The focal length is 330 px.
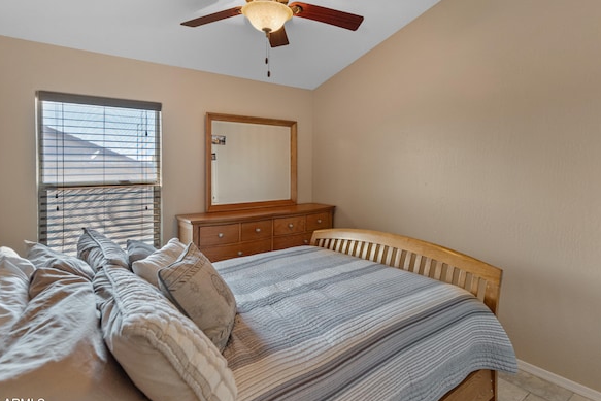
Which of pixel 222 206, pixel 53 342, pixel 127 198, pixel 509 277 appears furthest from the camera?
pixel 222 206

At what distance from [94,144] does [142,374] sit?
2.46 m

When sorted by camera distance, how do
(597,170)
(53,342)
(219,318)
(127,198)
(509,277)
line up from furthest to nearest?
1. (127,198)
2. (509,277)
3. (597,170)
4. (219,318)
5. (53,342)

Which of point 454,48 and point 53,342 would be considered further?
point 454,48

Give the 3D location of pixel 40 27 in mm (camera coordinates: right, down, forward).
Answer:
(-1774, -1182, 2267)

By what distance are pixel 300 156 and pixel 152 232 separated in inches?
73.8

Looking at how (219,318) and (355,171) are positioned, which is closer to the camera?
(219,318)

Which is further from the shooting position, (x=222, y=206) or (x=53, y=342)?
(x=222, y=206)

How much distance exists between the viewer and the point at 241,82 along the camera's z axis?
135 inches

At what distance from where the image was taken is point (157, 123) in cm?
295

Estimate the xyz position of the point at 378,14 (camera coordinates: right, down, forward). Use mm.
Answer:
(656, -1552, 2774)

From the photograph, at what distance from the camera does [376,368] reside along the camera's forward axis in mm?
1185

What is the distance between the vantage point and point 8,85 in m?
2.32

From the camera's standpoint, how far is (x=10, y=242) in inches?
94.2

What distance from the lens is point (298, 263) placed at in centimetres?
215

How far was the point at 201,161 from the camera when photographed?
3.22 metres

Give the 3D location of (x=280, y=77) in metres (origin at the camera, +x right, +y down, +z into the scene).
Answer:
(-0.21, -1.32, 3.56)

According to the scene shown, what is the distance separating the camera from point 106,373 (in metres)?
0.77

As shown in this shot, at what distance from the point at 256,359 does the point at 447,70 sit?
2648 mm

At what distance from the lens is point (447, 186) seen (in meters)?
2.76

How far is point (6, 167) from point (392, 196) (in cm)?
310

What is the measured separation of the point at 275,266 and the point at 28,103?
214cm

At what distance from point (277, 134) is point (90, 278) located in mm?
2744
